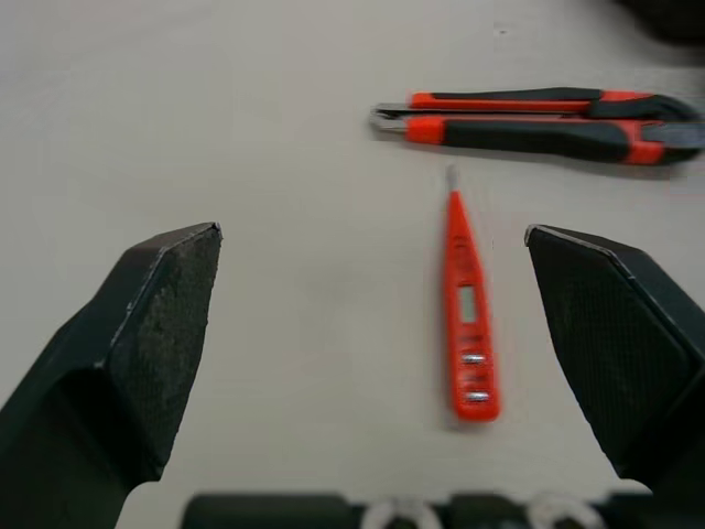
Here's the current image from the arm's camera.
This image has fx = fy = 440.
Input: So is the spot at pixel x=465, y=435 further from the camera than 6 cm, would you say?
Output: yes
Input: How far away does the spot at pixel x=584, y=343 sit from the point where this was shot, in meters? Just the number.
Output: 0.076
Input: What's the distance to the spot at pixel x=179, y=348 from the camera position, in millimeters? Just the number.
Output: 73
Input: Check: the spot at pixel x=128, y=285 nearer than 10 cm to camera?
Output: yes
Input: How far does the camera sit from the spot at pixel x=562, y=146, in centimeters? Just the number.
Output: 21.2
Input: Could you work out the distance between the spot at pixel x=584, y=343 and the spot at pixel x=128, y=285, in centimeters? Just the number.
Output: 7.6
